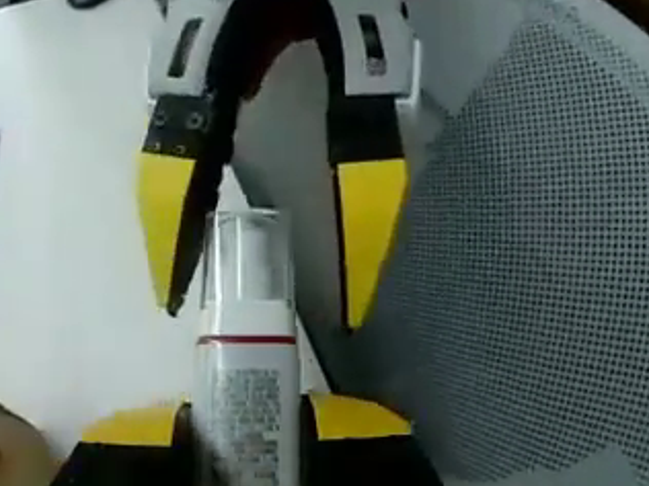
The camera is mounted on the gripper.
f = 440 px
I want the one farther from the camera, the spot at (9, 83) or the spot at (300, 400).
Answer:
the spot at (9, 83)
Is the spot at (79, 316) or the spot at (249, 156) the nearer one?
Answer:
the spot at (79, 316)
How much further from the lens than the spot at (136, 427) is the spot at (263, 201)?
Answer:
285 mm
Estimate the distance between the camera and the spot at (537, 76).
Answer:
217 mm
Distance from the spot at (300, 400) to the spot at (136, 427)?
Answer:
42 mm
